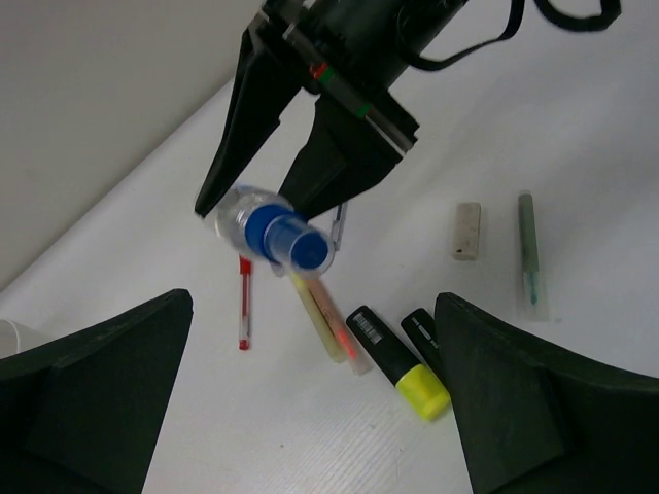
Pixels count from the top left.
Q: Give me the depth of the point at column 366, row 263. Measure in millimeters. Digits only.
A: 380
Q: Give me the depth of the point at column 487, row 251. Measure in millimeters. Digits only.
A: 340
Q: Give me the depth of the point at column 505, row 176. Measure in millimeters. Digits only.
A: 372
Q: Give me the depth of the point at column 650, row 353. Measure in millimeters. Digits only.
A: 260
